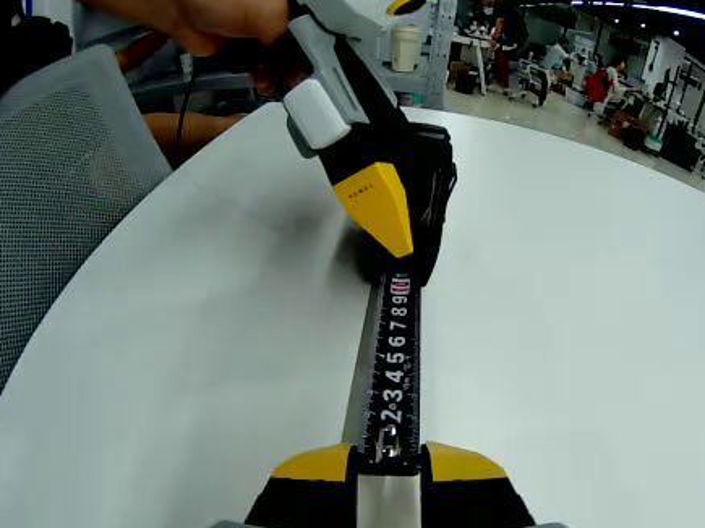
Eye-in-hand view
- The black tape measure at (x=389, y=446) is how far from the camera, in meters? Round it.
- 0.12 m
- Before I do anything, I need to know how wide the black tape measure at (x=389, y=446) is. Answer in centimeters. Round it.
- 2 cm
